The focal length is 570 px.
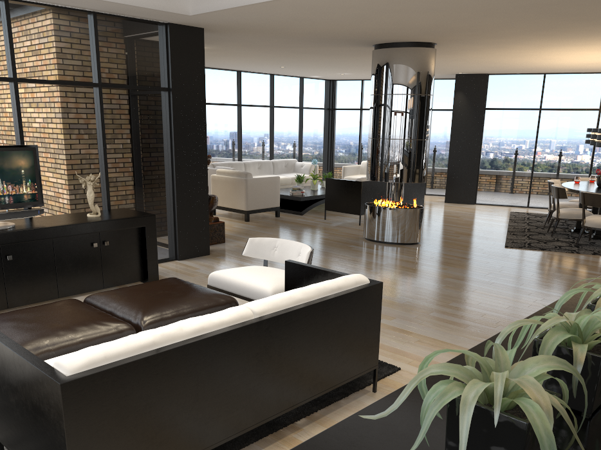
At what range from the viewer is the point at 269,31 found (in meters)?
7.14

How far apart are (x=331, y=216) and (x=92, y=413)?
28.5ft

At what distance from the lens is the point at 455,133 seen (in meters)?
12.6

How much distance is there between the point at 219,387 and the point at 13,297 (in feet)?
10.8

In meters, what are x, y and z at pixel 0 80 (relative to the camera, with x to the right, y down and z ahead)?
(-2.78, -1.33, 5.43)

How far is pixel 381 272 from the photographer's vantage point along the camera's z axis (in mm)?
6663

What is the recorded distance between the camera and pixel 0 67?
17.9ft

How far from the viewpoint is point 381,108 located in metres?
8.10

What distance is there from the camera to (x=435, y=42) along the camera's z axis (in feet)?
25.5

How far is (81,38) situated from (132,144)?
1175 mm

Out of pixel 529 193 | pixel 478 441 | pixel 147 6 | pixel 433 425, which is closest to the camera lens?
pixel 478 441

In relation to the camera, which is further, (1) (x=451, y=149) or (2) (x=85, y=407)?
(1) (x=451, y=149)

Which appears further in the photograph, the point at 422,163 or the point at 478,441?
the point at 422,163

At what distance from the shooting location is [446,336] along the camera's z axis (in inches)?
183

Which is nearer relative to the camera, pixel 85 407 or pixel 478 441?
pixel 478 441

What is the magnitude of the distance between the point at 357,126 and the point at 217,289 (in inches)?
417

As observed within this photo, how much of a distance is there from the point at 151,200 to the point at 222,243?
1601 millimetres

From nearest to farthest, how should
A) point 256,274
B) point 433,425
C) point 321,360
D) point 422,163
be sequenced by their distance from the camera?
point 433,425
point 321,360
point 256,274
point 422,163

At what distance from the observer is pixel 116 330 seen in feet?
11.3

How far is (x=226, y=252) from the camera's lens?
7552 mm

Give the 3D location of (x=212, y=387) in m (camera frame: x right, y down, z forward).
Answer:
(-0.41, 0.76, 2.57)

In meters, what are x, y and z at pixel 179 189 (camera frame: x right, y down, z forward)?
(-1.47, -0.42, 6.95)

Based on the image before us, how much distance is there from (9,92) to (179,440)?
4.39 metres
